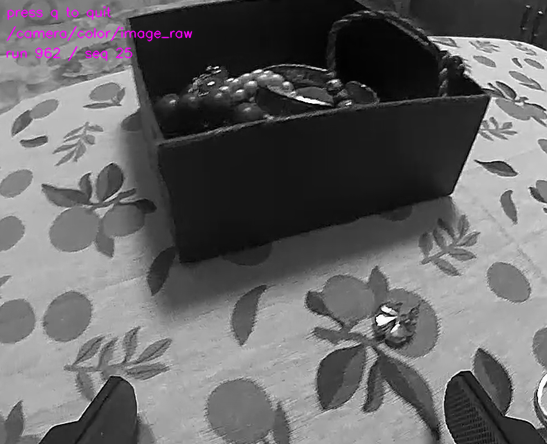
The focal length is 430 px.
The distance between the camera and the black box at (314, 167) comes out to 14 cm.
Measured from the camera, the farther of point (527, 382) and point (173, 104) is point (173, 104).
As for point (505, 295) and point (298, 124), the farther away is point (505, 295).
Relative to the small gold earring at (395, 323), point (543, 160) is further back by 8 cm.
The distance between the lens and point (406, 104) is 14 cm.
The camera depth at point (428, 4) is 161 cm.
